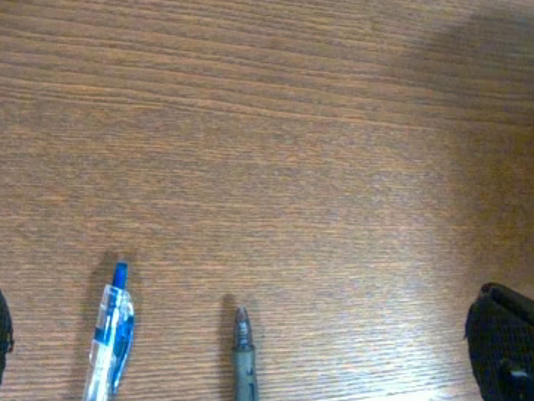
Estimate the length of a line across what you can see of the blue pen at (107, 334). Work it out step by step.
Real size ≈ 1.6 cm
Edges: (94, 332), (132, 339)
Size in pixels = √((132 − 94)² + (339 − 332)²) = 39 px
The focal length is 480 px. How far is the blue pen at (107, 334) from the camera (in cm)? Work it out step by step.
Depth = focal length × real size / size in pixels = 480 × 1.6 / 39 = 19.7 cm
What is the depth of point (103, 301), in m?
0.206
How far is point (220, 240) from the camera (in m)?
0.226
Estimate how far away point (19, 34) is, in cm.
21.9
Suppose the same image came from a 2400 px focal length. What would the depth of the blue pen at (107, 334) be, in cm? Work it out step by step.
Depth = focal length × real size / size in pixels = 2400 × 1.6 / 39 = 98.5 cm
